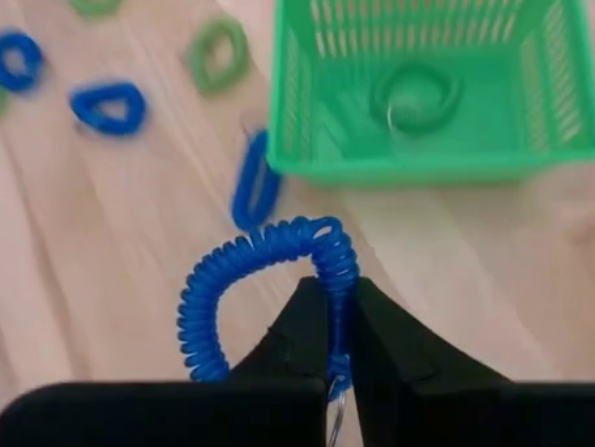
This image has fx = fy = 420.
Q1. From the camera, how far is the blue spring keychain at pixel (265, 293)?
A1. 9.8 inches

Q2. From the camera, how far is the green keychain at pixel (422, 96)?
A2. 10.3 inches

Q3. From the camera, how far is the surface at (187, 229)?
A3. 10.6 inches

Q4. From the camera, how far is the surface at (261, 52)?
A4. 11.5 inches

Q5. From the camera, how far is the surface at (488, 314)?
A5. 8.9 inches

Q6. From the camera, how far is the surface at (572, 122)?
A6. 7.9 inches

